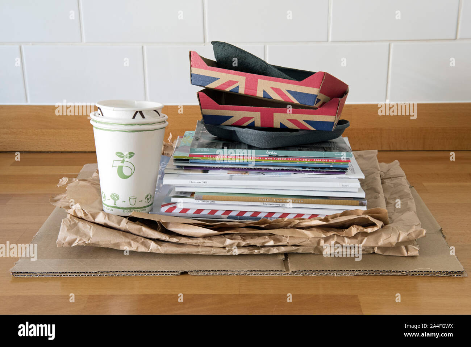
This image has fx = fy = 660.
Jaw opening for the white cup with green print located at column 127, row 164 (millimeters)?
About 73mm
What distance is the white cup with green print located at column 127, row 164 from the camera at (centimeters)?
About 78.6cm
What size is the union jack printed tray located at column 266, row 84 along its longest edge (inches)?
About 7.4in
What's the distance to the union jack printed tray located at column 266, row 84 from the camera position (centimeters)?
About 80.1cm
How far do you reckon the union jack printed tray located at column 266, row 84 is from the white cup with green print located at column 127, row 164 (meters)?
About 0.193m
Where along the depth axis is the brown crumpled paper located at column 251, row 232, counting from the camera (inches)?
About 31.1in
